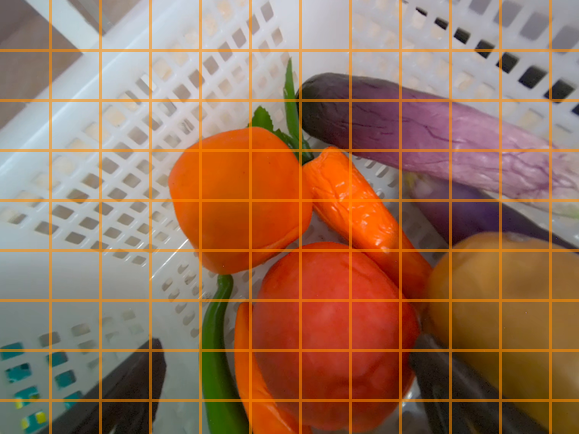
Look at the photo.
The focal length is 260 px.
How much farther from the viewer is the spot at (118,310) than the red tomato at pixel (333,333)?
66 mm.

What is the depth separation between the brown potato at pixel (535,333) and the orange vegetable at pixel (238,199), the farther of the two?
38 mm.

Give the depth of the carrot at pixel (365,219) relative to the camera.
137 mm.

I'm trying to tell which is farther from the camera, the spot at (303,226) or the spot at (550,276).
The spot at (303,226).

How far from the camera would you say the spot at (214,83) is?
139 mm.

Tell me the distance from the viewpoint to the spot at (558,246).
88 mm.

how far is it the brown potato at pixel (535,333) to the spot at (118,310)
196 mm.

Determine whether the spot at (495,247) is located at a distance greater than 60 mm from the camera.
Yep.

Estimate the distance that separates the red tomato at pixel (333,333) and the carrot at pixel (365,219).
62 mm.

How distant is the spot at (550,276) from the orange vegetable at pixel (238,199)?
110 mm.

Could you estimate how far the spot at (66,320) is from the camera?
137 mm.

